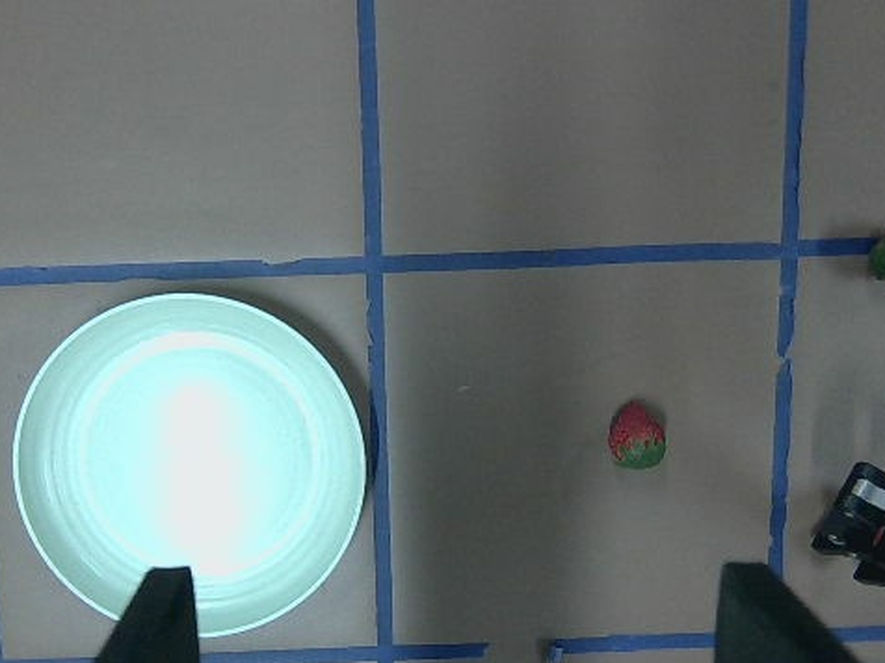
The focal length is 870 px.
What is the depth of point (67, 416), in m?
0.493
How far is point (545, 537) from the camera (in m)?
0.520
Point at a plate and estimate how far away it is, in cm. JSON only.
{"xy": [188, 433], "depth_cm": 49.9}
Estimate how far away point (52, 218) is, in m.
0.486
